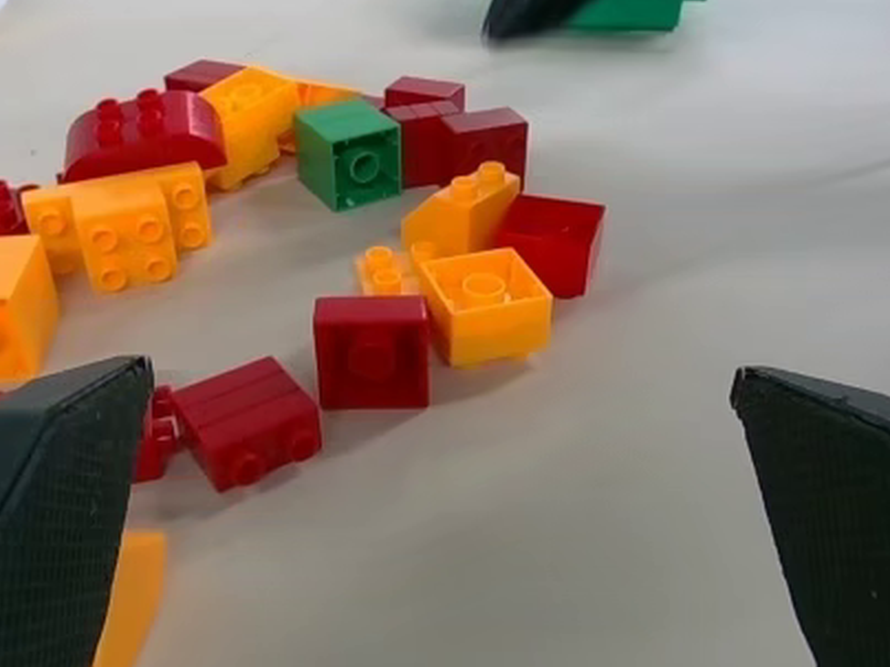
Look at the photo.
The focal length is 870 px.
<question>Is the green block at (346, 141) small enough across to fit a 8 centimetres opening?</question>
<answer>yep</answer>
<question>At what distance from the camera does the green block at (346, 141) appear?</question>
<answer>33.3 centimetres</answer>
